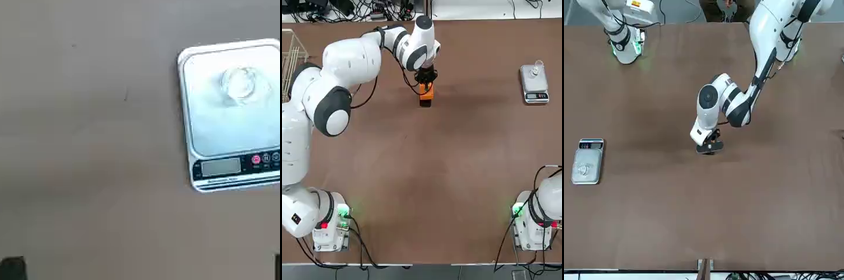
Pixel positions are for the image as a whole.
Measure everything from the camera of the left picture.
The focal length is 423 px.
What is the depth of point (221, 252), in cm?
62.7
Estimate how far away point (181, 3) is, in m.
0.578
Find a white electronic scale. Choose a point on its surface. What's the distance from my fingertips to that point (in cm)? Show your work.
Where the fingertips would meet: pixel (154, 257), depth ≈ 15.6 cm
White electronic scale: pixel (204, 124), depth ≈ 57.0 cm
Ahead = object depth − fingertip depth = 57.0 − 15.6 = 41.4 cm
Right of the fingertips ≈ 4.4 cm
Down from the fingertips ≈ -3.4 cm
Straight-line distance = √(ahead² + right² + down²) = √(41.4² + 4.4² + (-3.4)²) = 41.8 cm
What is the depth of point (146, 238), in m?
0.617
